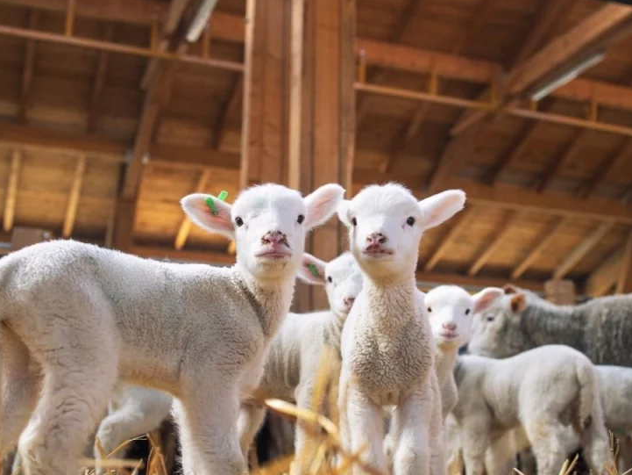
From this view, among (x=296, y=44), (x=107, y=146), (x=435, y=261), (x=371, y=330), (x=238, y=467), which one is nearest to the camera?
(x=238, y=467)

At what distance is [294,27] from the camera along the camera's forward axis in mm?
4660

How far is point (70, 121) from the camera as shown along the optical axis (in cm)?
1085

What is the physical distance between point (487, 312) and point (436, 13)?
5.62 m

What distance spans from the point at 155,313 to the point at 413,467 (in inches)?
34.9

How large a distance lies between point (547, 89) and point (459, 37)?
1.38 metres

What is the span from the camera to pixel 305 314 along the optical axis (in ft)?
13.0

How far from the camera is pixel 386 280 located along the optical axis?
257 centimetres

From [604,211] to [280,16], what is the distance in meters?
9.89

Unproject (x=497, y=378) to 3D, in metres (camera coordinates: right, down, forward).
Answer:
(1.01, 0.79, 4.37)

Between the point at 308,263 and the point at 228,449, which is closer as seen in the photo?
the point at 228,449

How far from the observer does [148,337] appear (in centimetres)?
211

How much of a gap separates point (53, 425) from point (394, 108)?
1033cm

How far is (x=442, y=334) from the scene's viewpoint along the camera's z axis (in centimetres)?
334

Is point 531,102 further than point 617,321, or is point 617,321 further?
point 531,102

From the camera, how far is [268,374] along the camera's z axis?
3.93 meters

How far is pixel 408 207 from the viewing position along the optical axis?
2538 mm

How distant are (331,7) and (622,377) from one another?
2.91 meters

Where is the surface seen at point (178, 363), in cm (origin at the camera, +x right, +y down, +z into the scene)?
(-38, 35, 214)

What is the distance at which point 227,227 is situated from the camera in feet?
8.28

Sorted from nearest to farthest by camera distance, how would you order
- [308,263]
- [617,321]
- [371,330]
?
[371,330] → [308,263] → [617,321]

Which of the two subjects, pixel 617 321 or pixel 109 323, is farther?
pixel 617 321

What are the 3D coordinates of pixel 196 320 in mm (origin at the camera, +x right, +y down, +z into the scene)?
(-337, 233, 2201)
